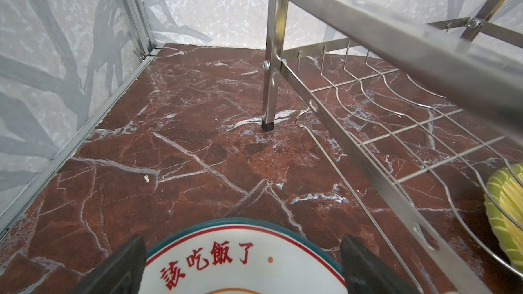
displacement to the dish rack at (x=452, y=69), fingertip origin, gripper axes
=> I'd say 2.8 inches to the right, 3.0 inches up and 0.2 inches forward.
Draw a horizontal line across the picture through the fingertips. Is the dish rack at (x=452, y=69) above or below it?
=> The dish rack at (x=452, y=69) appears above the fingertips in the picture.
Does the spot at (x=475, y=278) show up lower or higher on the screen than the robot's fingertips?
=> In the photo, the spot at (x=475, y=278) appears lower than the robot's fingertips.
